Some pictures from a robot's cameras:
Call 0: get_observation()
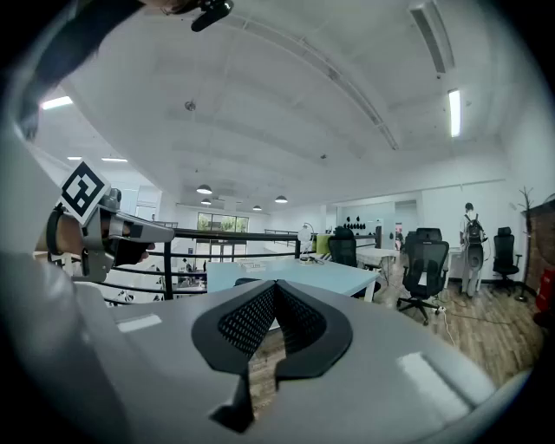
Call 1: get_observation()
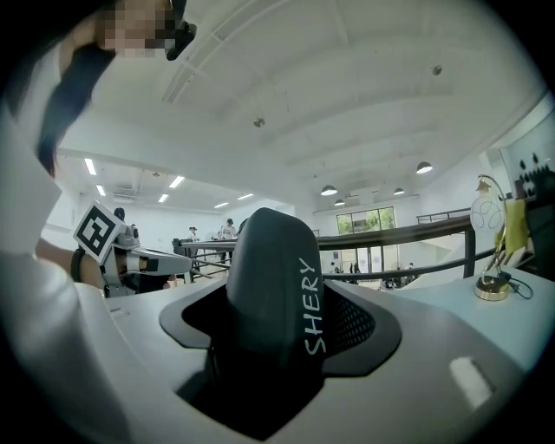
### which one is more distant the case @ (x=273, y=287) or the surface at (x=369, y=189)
surface at (x=369, y=189)

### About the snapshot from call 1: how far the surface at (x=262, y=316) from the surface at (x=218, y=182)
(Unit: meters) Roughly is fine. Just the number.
2.9

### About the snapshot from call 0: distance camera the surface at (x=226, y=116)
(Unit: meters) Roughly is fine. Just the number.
2.6

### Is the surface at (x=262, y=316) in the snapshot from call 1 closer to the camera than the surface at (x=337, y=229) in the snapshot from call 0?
Yep.

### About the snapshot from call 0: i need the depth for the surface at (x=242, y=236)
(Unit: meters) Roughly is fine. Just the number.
1.2

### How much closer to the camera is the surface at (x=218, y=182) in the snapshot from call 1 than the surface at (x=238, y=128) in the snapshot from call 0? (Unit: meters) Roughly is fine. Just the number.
0.4

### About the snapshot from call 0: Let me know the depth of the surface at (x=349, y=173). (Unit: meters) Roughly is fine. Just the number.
4.0

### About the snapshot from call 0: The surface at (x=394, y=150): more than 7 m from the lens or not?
Nope.

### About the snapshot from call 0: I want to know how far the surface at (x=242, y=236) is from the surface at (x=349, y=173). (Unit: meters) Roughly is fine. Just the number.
4.2

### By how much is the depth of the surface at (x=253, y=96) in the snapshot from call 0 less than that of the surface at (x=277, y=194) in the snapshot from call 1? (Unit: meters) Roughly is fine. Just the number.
2.2

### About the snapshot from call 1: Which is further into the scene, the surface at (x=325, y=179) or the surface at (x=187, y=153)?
surface at (x=325, y=179)

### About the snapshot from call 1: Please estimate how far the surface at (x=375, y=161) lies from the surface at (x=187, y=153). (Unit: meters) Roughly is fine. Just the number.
5.5

